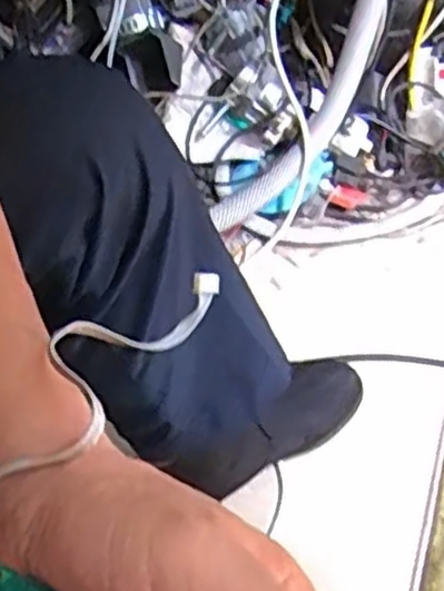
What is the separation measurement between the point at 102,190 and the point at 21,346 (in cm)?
12.5

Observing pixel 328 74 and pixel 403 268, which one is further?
pixel 328 74

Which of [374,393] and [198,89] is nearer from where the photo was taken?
[374,393]

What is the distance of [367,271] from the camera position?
948 millimetres

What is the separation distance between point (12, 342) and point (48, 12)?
0.823 meters

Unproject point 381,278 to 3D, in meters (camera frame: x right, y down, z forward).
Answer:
(0.195, -0.021, 0.947)

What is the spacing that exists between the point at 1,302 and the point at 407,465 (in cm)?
69.2

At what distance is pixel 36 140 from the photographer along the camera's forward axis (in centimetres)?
40.1

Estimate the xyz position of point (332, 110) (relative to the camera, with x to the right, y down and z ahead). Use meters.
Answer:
(0.150, -0.251, 1.028)

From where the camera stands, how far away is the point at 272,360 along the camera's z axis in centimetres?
64.3

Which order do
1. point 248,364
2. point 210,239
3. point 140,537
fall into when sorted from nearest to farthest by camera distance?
1. point 140,537
2. point 210,239
3. point 248,364

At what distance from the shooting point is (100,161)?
37.6 cm

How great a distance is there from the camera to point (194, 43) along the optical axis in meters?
1.023

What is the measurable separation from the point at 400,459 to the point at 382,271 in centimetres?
22.0

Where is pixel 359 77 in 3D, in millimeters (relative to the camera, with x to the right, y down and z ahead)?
(180, -285, 984)

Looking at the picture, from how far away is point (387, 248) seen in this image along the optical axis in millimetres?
960

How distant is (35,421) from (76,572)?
59mm

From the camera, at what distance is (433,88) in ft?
3.300

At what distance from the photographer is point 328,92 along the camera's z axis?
1.043 m

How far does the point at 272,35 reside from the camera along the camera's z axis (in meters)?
1.002

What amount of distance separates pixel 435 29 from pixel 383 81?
3.85 inches

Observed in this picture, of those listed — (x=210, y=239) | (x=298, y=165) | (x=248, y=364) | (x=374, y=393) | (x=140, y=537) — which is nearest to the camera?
(x=140, y=537)
